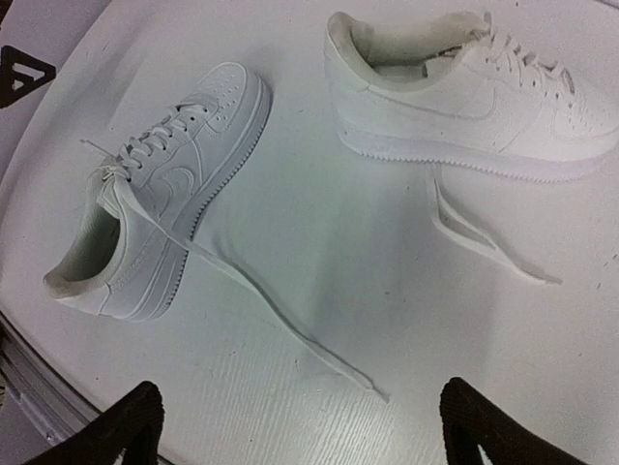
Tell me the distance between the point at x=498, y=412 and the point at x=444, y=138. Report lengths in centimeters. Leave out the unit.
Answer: 20.8
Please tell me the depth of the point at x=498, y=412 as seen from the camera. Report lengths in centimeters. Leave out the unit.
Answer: 6.9
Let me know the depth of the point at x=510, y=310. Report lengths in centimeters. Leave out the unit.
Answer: 22.2
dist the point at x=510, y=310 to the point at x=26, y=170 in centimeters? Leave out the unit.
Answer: 72.9
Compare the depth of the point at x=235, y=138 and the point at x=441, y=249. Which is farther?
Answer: point at x=235, y=138
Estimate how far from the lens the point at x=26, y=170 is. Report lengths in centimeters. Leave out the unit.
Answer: 45.8
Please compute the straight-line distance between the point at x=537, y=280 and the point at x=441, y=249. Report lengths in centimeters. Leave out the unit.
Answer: 8.7
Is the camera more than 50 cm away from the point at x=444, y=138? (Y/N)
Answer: N
